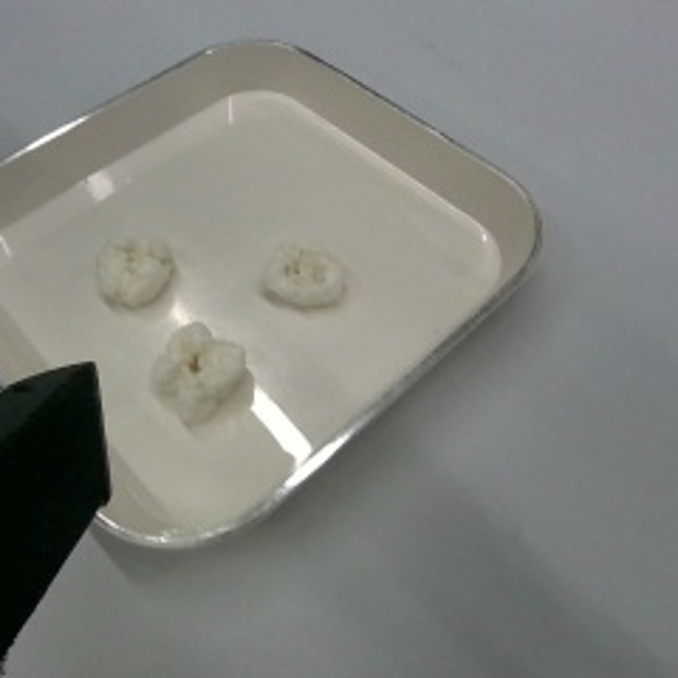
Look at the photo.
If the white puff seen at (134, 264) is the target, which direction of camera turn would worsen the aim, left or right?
Right.
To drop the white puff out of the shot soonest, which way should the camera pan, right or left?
Right.
